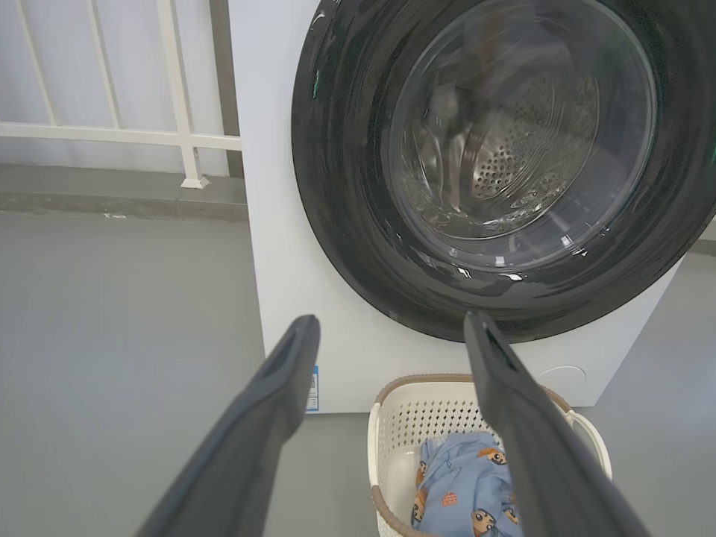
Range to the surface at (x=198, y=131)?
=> roughly 1.159 metres
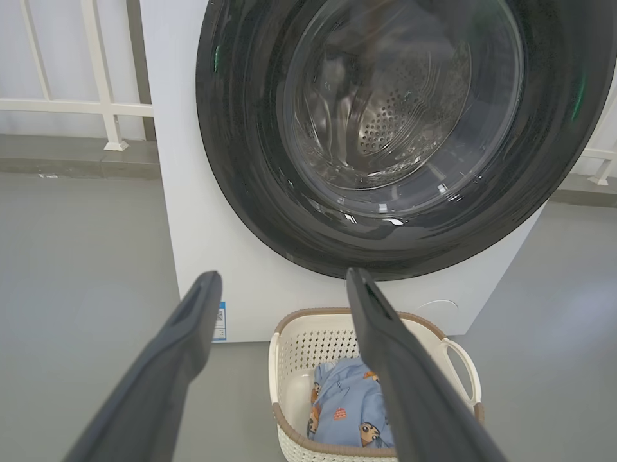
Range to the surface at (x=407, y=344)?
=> roughly 0.074 metres
